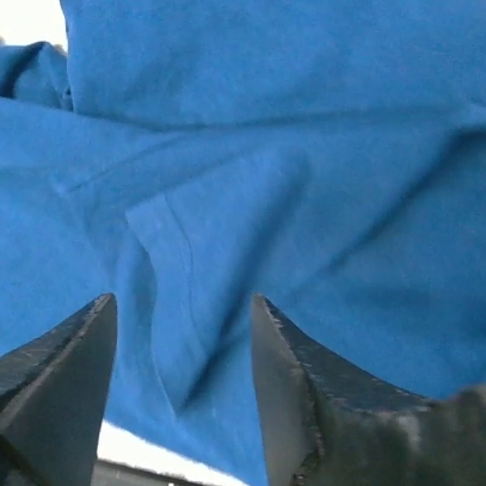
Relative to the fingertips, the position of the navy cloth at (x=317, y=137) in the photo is higher.
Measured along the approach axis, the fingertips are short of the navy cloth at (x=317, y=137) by 9.5 cm.
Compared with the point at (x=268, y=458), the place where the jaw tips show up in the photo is higher.
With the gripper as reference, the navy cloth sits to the right.
